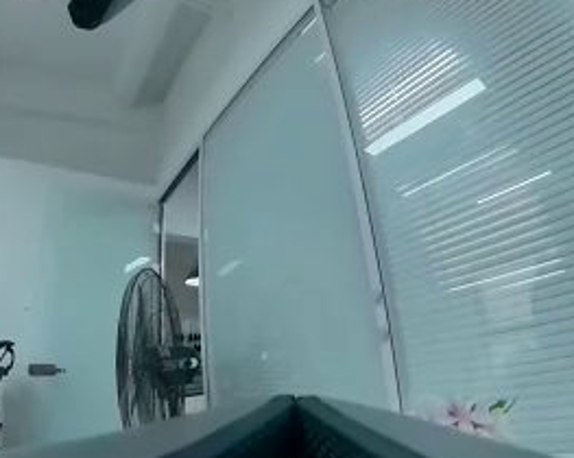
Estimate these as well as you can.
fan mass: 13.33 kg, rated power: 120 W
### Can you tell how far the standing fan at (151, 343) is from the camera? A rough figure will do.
1.1 m

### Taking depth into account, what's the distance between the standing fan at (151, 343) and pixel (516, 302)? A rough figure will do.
1.1 m

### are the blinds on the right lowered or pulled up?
lowered

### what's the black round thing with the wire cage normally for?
moving air to cool people or a room

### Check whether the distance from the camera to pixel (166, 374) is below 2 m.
Yes

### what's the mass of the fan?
13.33 kg

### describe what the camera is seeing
A low, upward-tilted view of an indoor space with glass partition walls, blinds on the right, a black fan on the left, a pink flower at the lower right and part of the gripper along the bottom edge.

